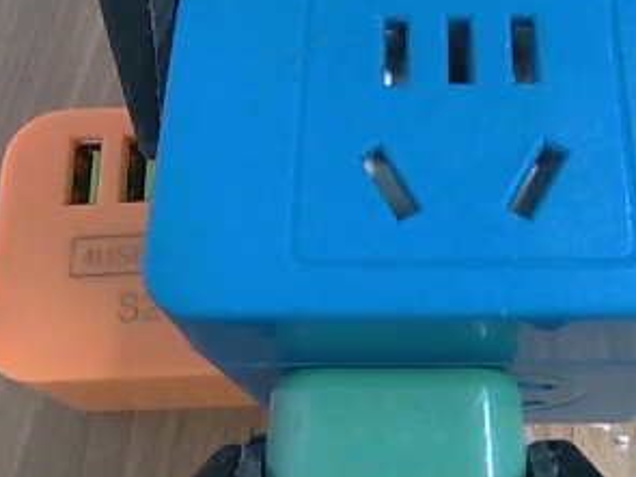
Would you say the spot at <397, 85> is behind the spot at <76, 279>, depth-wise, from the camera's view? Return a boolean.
False
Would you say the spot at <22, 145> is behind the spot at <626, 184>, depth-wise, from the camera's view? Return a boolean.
True
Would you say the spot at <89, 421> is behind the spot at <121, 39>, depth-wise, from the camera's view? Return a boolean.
True
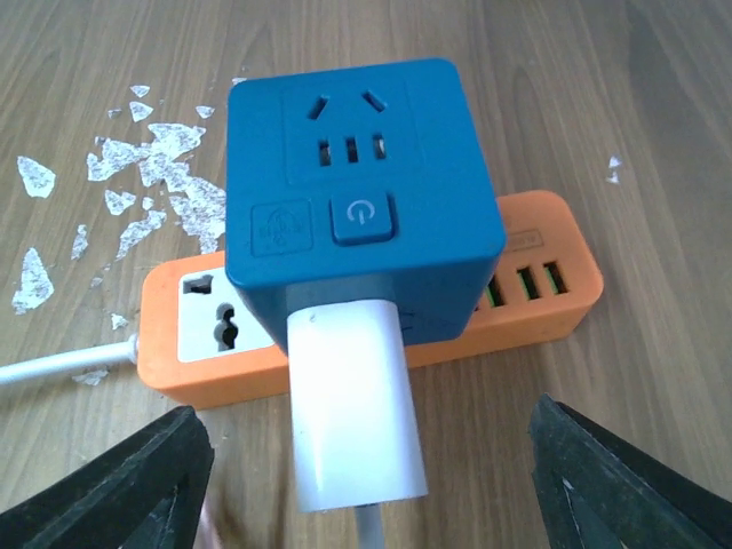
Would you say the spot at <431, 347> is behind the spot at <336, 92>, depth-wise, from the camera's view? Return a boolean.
True
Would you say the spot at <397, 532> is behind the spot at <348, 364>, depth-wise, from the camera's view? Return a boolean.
True
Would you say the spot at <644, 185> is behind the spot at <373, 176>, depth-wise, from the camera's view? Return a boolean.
True
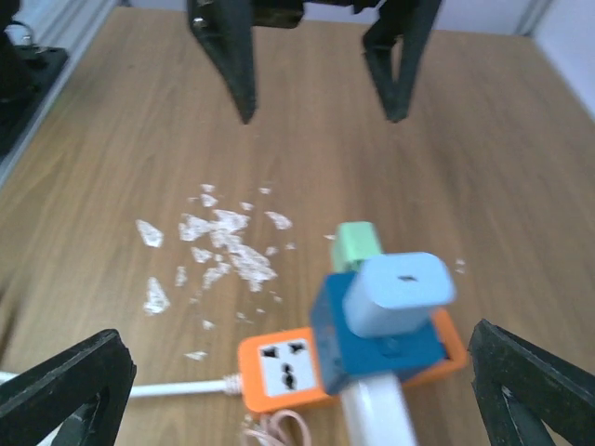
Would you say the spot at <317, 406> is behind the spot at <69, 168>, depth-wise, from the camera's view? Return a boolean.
False
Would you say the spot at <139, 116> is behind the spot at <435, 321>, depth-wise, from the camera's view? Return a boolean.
True
